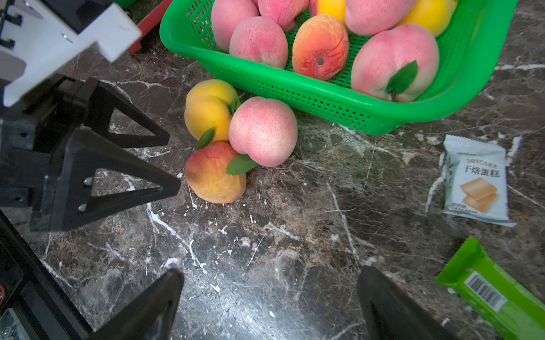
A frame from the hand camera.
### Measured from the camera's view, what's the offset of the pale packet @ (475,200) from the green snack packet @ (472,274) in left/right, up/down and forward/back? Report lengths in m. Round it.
0.02 m to the right, 0.06 m up, 0.02 m forward

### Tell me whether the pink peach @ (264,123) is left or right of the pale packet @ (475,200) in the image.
left

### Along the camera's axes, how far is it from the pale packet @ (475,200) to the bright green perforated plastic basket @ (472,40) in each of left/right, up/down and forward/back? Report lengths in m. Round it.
0.03 m to the left, 0.13 m up, 0.03 m back

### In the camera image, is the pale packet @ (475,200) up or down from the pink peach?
down

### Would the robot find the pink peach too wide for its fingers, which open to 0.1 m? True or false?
false

